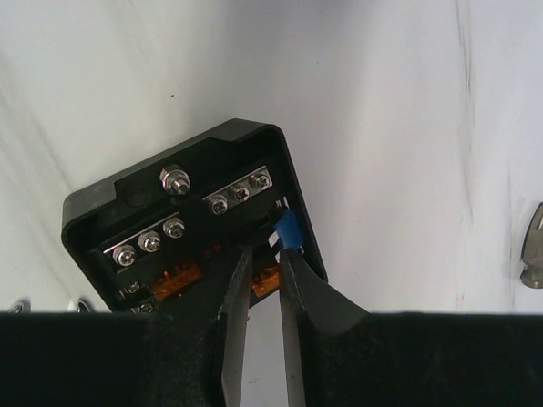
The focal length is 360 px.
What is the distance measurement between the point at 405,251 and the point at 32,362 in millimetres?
243

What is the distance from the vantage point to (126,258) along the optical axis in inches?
4.76

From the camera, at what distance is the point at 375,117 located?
7.81 inches

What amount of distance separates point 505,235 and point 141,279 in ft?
1.00

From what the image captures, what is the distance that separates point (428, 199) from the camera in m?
0.24

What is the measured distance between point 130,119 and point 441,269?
243 mm

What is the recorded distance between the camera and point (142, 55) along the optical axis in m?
0.14

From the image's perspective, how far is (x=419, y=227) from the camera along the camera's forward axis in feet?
0.80

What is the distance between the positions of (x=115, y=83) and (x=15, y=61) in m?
0.03

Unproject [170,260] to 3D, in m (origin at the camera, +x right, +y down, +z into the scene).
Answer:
(-0.037, 0.021, 0.130)

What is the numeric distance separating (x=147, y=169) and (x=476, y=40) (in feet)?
0.70

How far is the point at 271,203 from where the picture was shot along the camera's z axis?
0.14 meters

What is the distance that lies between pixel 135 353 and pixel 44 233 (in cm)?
12.4

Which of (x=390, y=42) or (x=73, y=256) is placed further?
(x=390, y=42)

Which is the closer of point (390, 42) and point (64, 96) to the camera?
point (64, 96)

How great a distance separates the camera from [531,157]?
0.29m

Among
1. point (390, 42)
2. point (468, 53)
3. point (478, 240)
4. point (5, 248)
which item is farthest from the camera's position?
point (478, 240)

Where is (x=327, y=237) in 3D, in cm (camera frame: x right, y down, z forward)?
(3.2, 1.9, 20.6)

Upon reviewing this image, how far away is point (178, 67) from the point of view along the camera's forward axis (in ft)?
0.47

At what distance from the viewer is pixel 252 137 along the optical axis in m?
0.14

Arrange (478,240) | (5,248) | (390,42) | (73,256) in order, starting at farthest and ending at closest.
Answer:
(478,240) → (390,42) → (5,248) → (73,256)

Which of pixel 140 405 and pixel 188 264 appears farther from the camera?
pixel 188 264

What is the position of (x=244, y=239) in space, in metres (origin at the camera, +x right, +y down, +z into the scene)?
(-0.011, 0.015, 0.142)
